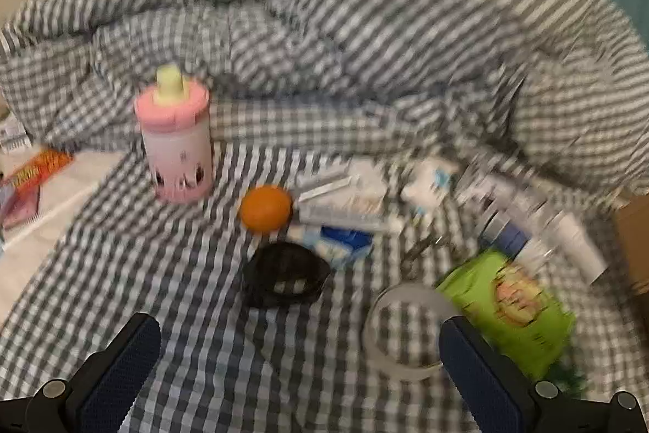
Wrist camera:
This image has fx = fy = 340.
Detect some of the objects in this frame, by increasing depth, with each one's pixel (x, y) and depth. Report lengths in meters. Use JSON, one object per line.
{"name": "green snack bag", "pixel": [527, 324], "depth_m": 0.243}
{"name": "white ring", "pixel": [430, 299], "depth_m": 0.296}
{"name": "pink tumbler", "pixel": [172, 114], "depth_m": 0.314}
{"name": "white tube", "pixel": [565, 228], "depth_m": 0.326}
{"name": "white tube", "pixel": [323, 215], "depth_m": 0.344}
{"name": "orange fruit", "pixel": [263, 209], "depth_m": 0.351}
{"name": "orange snack wrapper", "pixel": [32, 174], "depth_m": 0.443}

